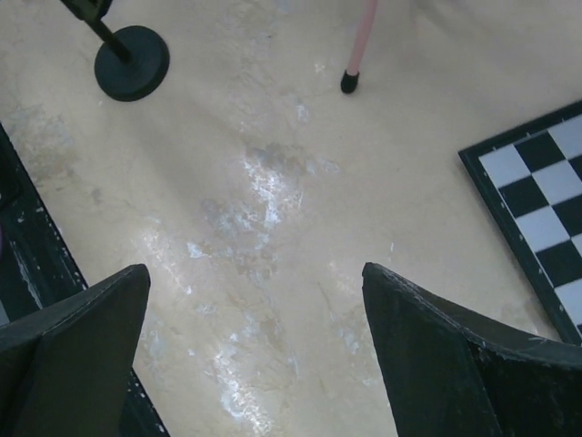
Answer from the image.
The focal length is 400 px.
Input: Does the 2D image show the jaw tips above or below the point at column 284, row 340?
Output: above
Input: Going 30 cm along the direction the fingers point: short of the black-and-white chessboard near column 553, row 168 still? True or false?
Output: false
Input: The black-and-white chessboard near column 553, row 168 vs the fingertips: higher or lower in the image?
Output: higher
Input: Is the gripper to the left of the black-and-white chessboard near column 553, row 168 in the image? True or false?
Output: true
